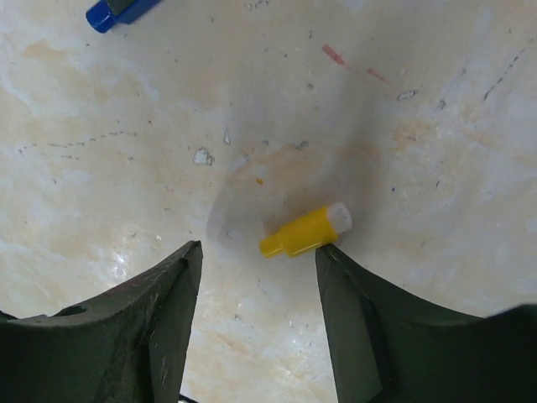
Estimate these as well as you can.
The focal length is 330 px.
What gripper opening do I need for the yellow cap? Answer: My estimate is 1.4 cm.
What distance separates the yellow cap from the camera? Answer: Approximately 14.0 cm.
